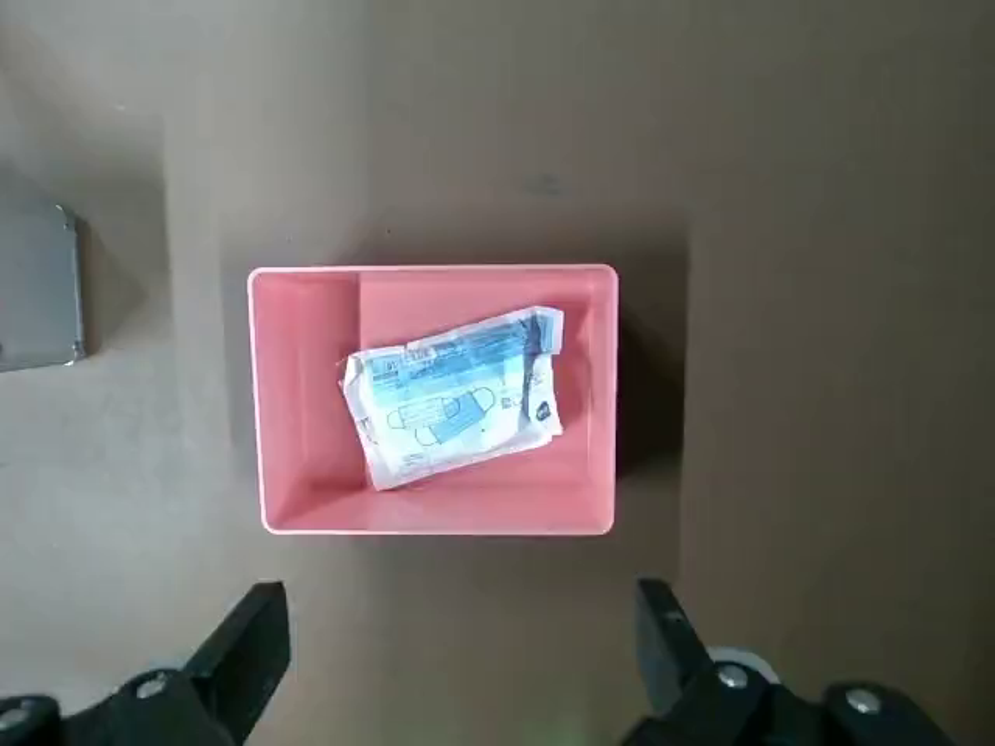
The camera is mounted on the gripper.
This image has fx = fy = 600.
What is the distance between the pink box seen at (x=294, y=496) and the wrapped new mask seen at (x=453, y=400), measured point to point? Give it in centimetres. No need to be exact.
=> 19 cm.
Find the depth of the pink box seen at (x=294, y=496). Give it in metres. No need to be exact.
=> 0.60 m.
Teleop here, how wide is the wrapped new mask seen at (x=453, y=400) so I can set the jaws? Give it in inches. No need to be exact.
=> 5 in.
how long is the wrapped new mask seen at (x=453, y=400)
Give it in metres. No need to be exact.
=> 0.21 m.
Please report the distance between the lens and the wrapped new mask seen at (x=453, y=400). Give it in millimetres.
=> 605 mm.
